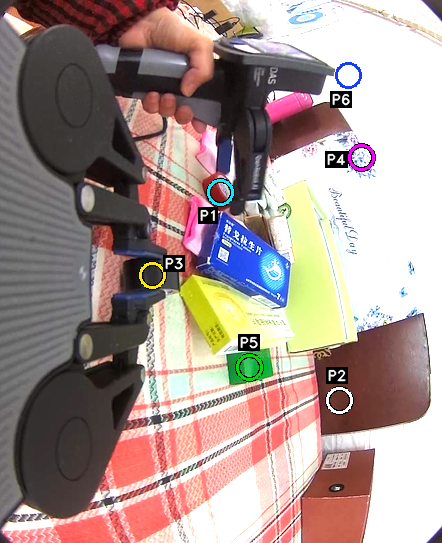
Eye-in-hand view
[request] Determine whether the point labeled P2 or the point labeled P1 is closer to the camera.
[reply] The point labeled P1, by the look of it.
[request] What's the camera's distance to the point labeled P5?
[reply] Maybe 9.1 in.
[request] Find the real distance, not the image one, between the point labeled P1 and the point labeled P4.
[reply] It comes to 17.6 in.
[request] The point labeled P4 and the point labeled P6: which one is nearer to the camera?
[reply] I'd say the point labeled P4.
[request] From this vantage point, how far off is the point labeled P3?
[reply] Close to 4.9 in.
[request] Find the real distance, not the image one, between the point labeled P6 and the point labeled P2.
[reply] About 37.7 in apart.
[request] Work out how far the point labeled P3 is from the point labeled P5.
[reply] Roughly 6.0 in in a straight line.
